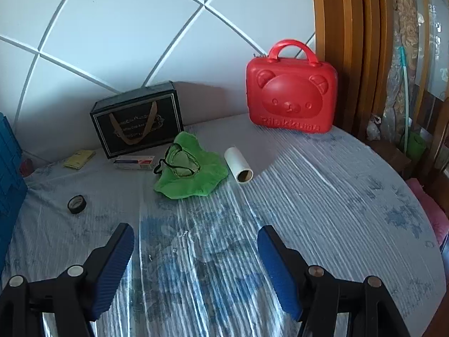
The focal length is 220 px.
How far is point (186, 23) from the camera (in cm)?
61.6
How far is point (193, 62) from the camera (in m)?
0.704
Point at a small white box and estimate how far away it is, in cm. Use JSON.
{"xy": [134, 163], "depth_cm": 63.9}
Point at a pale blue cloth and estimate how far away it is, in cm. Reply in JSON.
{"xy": [319, 214], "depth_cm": 41.8}
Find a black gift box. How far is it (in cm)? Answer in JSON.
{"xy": [137, 118], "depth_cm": 64.8}
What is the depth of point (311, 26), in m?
0.667
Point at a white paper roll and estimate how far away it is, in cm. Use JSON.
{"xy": [239, 164], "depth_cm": 52.9}
